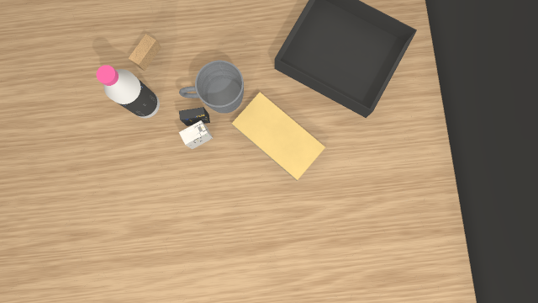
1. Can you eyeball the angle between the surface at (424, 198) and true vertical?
90 deg
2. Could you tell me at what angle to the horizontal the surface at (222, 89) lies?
0 deg
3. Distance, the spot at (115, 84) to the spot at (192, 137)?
16.2 centimeters
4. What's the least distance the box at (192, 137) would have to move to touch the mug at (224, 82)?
3.0 centimeters
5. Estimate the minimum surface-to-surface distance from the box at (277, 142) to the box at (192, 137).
4.7 centimeters
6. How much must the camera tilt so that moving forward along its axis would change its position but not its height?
82 deg
